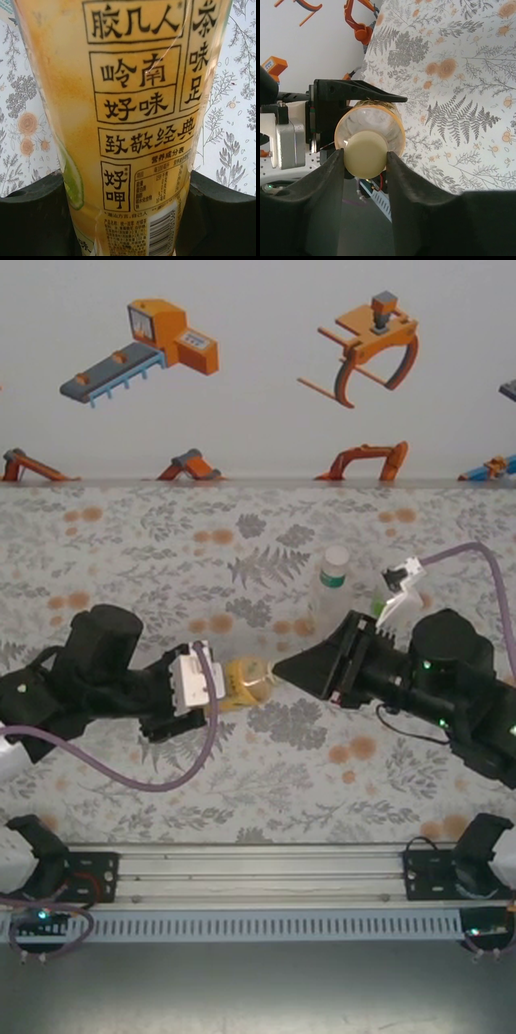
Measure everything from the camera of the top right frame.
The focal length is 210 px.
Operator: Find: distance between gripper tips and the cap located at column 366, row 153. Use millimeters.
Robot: Estimated at 6 millimeters.
